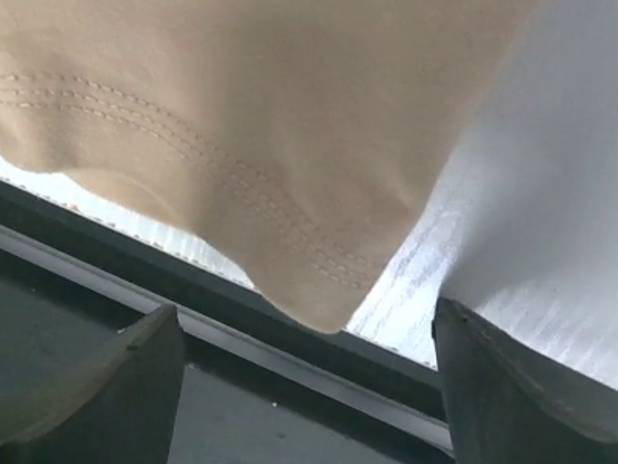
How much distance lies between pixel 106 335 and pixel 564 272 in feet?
0.460

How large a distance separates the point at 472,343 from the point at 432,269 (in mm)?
43

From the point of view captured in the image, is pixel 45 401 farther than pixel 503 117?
No

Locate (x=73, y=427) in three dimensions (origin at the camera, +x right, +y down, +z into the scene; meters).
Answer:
(-0.032, 0.026, 0.081)

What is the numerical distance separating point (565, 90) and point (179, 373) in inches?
4.18

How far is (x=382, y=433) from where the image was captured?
191mm

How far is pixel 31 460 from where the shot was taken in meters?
0.069

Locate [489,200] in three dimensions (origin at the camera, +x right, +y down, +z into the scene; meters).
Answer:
(0.042, -0.007, 0.143)

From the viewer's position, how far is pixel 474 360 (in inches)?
4.44

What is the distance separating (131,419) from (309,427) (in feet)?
0.335

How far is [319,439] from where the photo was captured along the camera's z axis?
0.199 m

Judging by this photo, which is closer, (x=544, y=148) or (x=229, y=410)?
(x=544, y=148)

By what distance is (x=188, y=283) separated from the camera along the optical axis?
181 mm

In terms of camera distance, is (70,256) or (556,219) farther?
(70,256)

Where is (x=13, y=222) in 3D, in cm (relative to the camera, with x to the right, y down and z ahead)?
(-9.0, -0.3, 18.5)

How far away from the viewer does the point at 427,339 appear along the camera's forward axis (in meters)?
0.166

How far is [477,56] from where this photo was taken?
11.3 centimetres

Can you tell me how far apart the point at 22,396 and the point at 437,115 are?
0.089m

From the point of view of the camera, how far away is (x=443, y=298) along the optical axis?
0.152 metres

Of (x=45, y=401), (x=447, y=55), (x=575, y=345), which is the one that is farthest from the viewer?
(x=575, y=345)

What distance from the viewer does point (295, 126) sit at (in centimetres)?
13.2

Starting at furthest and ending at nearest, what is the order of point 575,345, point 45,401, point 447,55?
point 575,345 → point 447,55 → point 45,401

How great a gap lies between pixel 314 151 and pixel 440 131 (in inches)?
1.07
